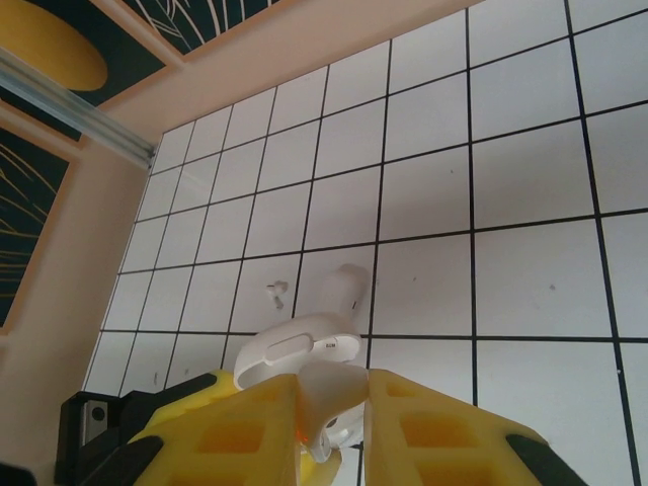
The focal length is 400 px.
(1) From the camera, how far is the spot at pixel 631,69 in centimeters?
Solution: 35.1cm
(2) What's the camera's distance to the open lid at pixel 294,349 in centimeters?
Solution: 12.8cm
(3) How far away from the viewer does the spot at pixel 346,106 sit in centimeters?
Solution: 53.7cm
(4) The spot at pixel 120,353 — depth in centimeters?
Solution: 61.3cm
(5) Depth reading at the spot at pixel 559,299 in centimeters?
Solution: 31.6cm
(6) Which is closer to the camera if you compare the spot at pixel 589,422 and the spot at pixel 289,112?
Solution: The spot at pixel 589,422
